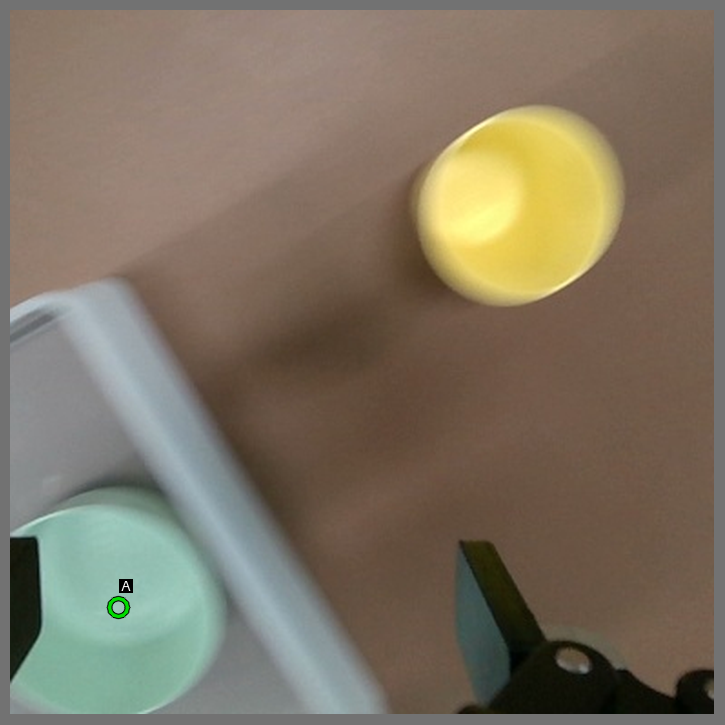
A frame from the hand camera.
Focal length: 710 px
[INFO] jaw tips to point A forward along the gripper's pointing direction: 230 mm.
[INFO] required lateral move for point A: Left.
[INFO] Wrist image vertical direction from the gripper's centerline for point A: Down.
